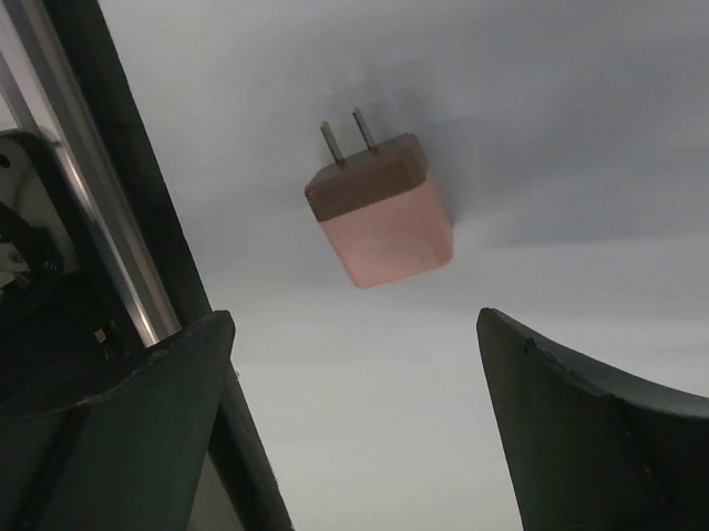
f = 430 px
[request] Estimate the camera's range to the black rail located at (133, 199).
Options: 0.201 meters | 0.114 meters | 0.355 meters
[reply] 0.201 meters
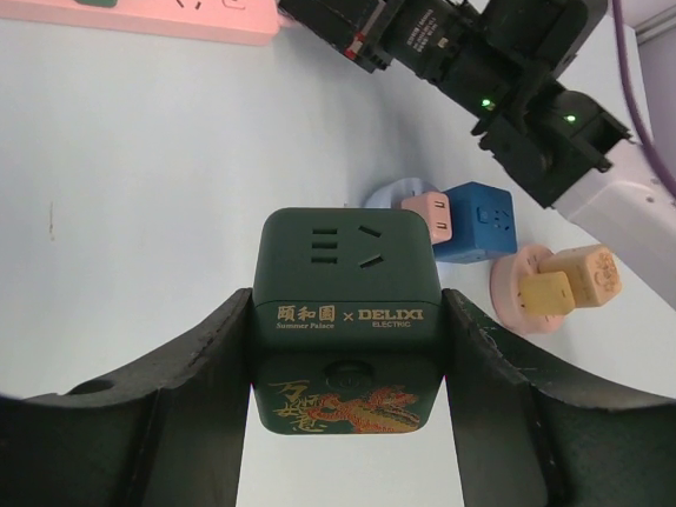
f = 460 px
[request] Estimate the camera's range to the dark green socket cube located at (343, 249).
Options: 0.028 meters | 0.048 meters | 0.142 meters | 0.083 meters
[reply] 0.142 meters
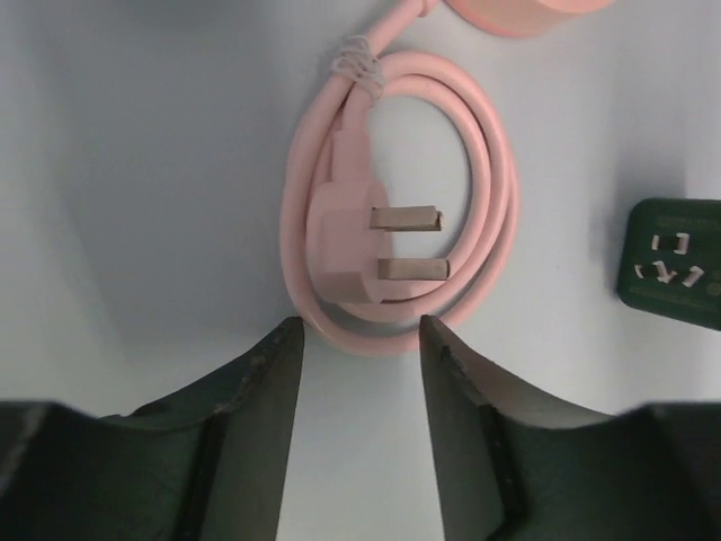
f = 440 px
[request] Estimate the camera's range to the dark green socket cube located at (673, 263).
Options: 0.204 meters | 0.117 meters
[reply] 0.204 meters
